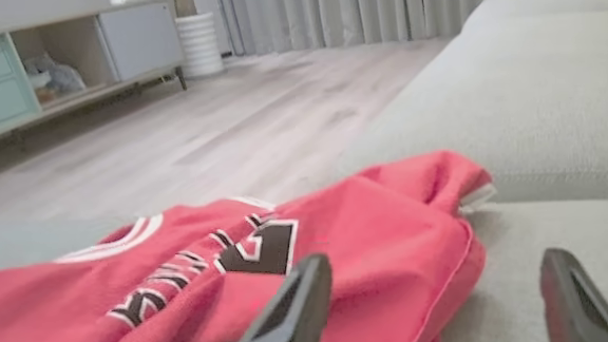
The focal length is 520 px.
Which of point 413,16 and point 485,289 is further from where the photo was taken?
point 413,16

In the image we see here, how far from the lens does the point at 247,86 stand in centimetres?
306.6

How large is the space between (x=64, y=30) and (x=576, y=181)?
275.1cm

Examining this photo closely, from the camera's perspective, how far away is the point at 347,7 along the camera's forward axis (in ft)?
12.305

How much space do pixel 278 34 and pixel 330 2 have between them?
18.60 inches

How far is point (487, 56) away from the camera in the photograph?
3.114 feet

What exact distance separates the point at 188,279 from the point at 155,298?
0.020m

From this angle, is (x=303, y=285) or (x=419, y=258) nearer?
(x=303, y=285)

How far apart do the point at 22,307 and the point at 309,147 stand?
154.9cm

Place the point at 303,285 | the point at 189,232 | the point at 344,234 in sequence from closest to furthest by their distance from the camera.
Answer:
the point at 303,285 → the point at 344,234 → the point at 189,232

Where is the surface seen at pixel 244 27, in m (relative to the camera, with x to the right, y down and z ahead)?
(-0.400, -1.023, 4.098)

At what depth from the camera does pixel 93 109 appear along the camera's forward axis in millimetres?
3183

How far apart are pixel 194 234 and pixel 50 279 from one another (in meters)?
0.089

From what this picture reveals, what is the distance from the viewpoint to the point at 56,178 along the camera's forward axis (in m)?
2.076

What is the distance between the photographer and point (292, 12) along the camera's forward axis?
12.851 feet

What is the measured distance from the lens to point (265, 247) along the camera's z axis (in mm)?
309

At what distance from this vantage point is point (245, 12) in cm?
405.4

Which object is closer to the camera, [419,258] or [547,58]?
[419,258]

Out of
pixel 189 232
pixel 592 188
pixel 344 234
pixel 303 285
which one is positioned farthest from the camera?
pixel 592 188

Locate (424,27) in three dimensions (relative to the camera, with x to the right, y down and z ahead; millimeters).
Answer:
(825, -981, 3593)

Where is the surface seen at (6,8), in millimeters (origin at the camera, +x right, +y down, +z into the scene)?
(-1278, -702, 2712)

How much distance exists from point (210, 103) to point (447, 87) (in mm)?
2115

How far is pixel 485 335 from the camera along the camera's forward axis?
23.8cm
